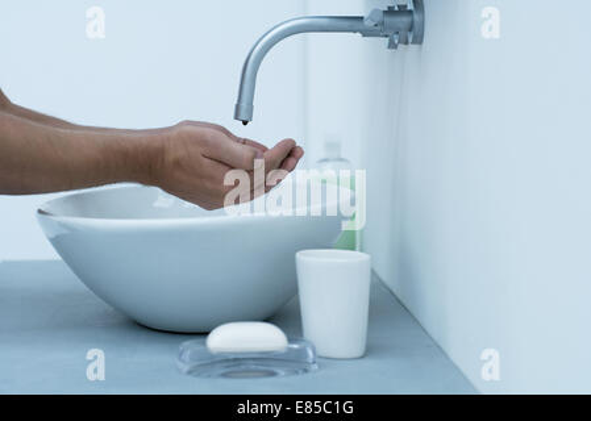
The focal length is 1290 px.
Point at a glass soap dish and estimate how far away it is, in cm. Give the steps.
Pixel: (246, 361)
Edge pixels: (177, 362), (315, 361)
Span in the image = √((315 − 177)² + (362 − 361)²) = 138 px
True span ≈ 13.8 cm
Depth = focal length × true span / span in the image = 1290 × 13.8 / 138 = 129.0 cm
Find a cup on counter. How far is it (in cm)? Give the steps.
Pixel: (334, 300)
Edge pixels: (329, 249), (341, 357)
Span in the image = √((341 − 329)² + (357 − 249)²) = 109 px
True span ≈ 11.1 cm
Depth = focal length × true span / span in the image = 1290 × 11.1 / 109 = 131.4 cm
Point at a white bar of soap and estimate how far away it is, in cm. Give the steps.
Pixel: (246, 338)
Edge pixels: (207, 338), (286, 337)
Span in the image = √((286 − 207)² + (338 − 337)²) = 79 px
True span ≈ 7.7 cm
Depth = focal length × true span / span in the image = 1290 × 7.7 / 79 = 125.7 cm
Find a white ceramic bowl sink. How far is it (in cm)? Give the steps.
Pixel: (180, 254)
Edge pixels: (49, 238), (328, 246)
Span in the image = √((328 − 49)² + (246 − 238)²) = 279 px
True span ≈ 29.6 cm
Depth = focal length × true span / span in the image = 1290 × 29.6 / 279 = 136.9 cm
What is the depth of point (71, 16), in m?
2.229
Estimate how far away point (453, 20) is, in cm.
133.1
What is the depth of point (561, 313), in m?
1.052
